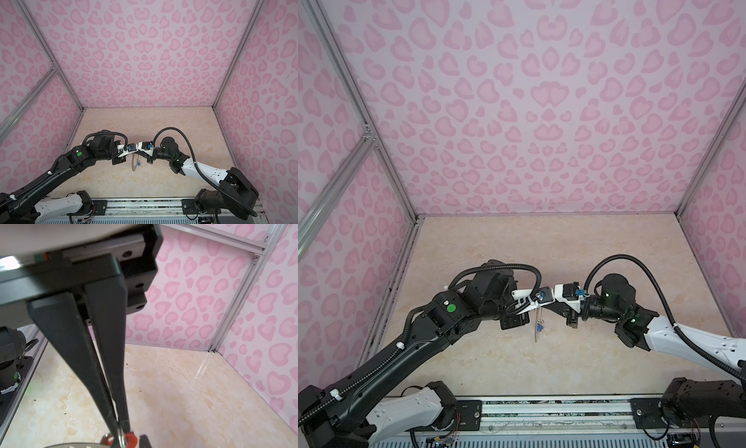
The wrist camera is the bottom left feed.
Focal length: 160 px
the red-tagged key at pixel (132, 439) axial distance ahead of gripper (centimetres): 0.7
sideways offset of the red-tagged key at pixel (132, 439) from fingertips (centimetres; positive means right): 0.2
